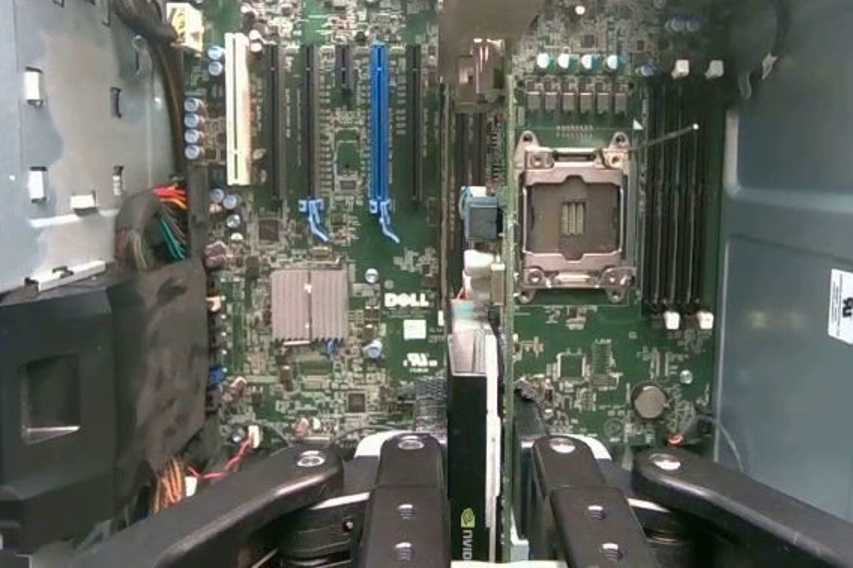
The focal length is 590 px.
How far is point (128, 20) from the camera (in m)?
0.282
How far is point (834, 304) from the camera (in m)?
0.258
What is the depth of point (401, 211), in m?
0.354
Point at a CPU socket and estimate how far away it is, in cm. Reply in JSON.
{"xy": [574, 188], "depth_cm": 35.4}
